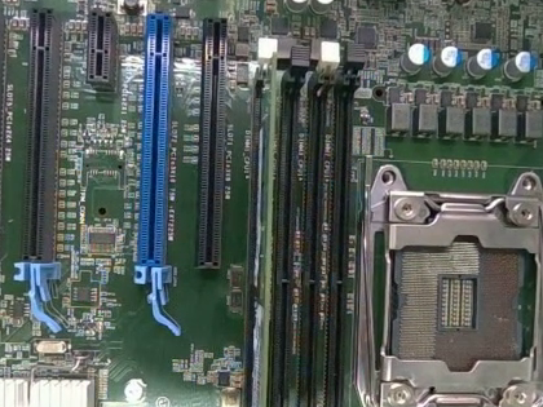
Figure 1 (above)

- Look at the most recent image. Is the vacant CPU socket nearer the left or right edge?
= right
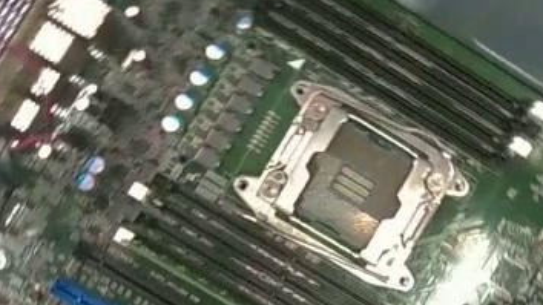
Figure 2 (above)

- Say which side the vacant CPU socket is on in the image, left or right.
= right
